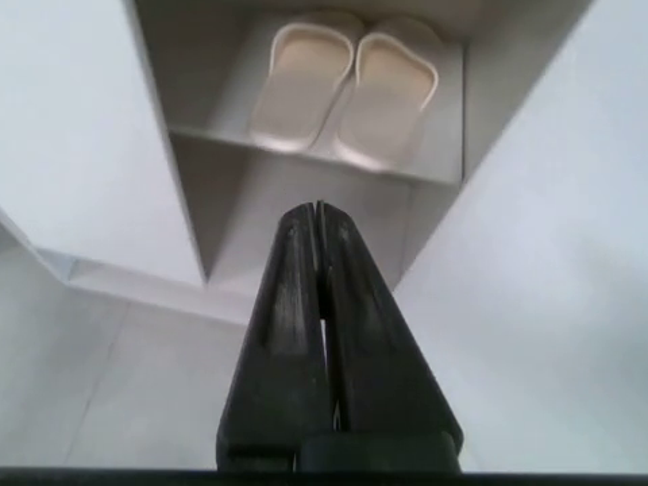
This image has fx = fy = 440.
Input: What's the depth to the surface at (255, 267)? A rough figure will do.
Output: Approx. 65 cm
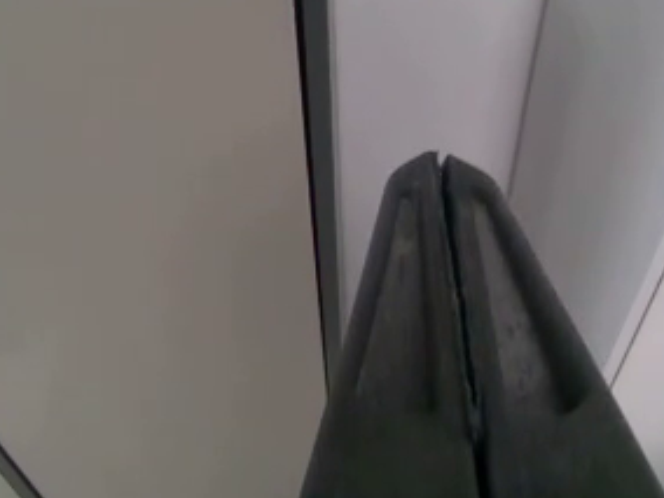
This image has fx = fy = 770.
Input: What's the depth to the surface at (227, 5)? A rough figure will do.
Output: Approx. 27 cm
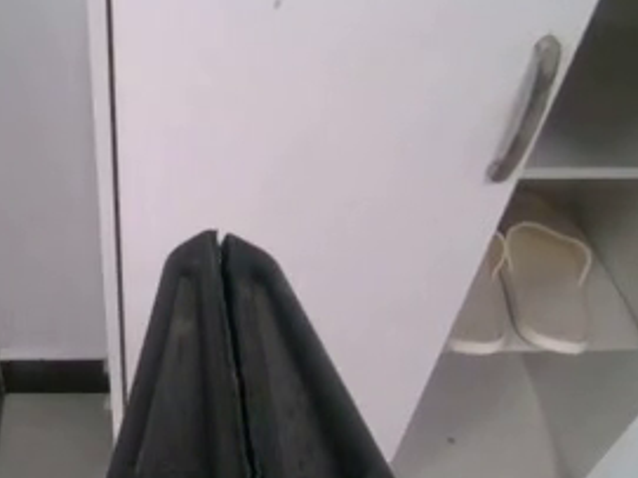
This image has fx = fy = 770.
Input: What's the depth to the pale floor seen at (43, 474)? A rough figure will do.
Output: Approx. 93 cm
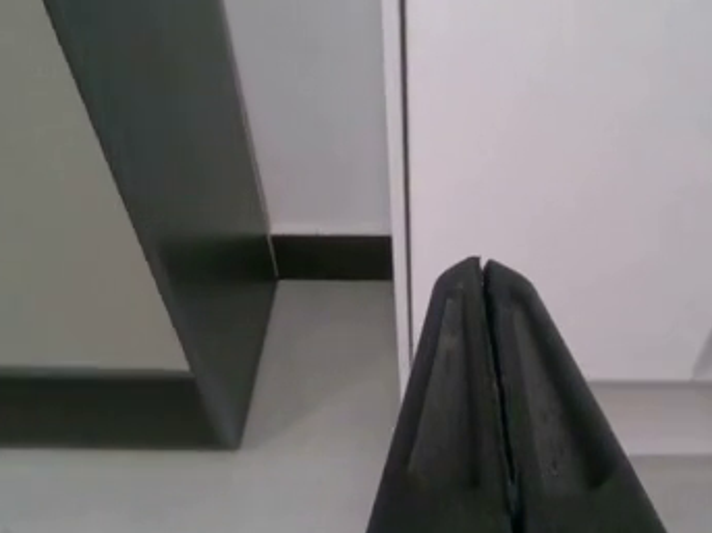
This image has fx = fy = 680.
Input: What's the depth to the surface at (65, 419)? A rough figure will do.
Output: Approx. 72 cm
